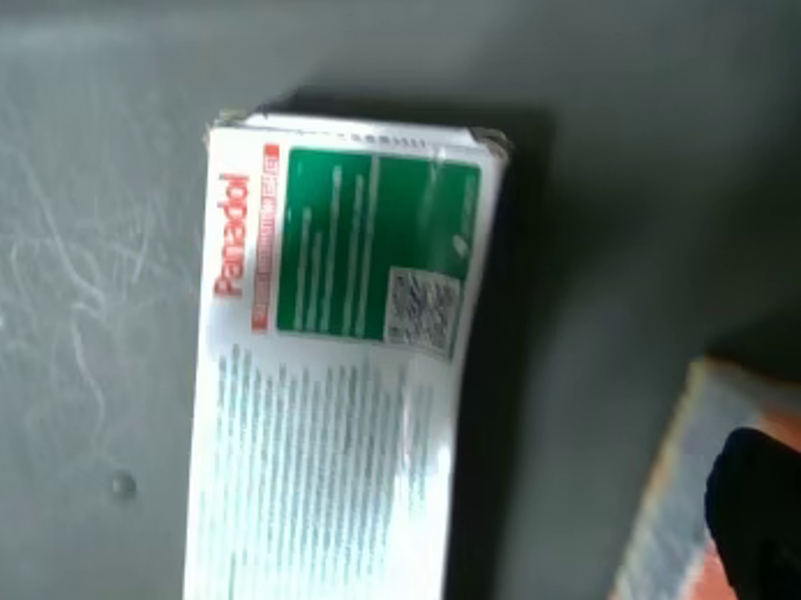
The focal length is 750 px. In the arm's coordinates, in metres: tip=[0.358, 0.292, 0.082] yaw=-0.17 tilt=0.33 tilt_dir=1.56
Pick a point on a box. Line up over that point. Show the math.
Box: pixel (347, 201)
Where the gripper would land: (346, 367)
Error right in the image ≈ 0.000 m
Error up in the image ≈ 0.029 m
Image right, in the arm's axes = (cos(yaw), sin(yaw)) = (cos(-0.17), sin(-0.17)) = (0.986, -0.169)
Image up, in the arm's axes = (-sin(yaw), cos(yaw)) = (0.169, 0.986)
Move = error right × image right + error up × image up = 0.000 × (0.986, -0.169) + 0.029 × (0.169, 0.986) = (0.005, 0.029) m
New position = tip + move = (0.358, 0.292) + (0.005, 0.029) = (0.363, 0.321) m
Length of the move = √(0.005² + 0.029²) = 0.029 m
Lined up to begin with (within 0.02 m)? 0.029 ≥ 0.02, so no
